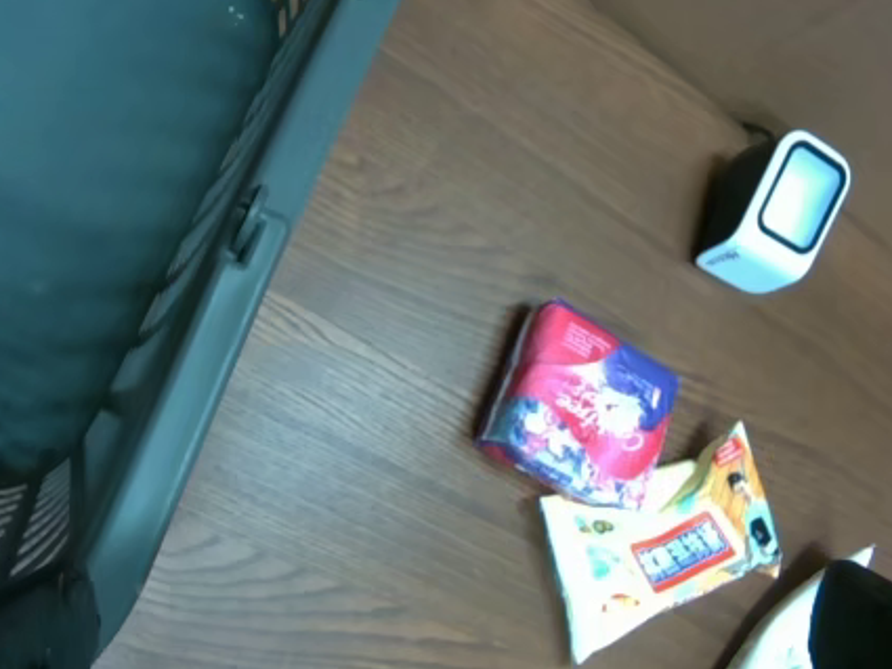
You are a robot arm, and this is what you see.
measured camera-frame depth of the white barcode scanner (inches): 22.6
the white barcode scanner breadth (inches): 4.1
